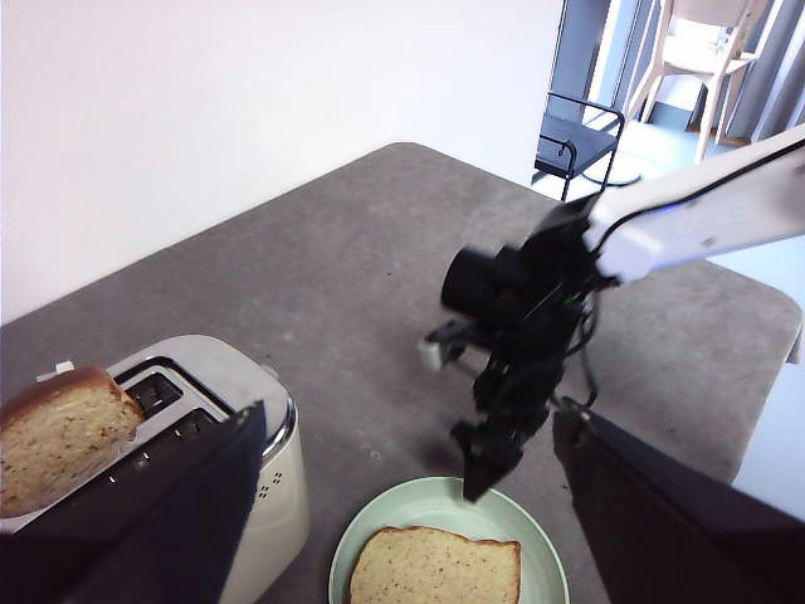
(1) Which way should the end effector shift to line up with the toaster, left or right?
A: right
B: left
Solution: B: left
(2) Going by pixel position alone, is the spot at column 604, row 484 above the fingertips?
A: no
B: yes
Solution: A: no
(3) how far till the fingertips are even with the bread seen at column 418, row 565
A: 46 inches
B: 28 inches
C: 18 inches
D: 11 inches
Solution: D: 11 inches
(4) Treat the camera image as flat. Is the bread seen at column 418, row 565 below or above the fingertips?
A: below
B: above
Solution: A: below
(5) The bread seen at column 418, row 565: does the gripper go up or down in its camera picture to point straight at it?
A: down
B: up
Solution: A: down
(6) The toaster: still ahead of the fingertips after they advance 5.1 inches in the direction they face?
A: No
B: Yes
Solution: B: Yes
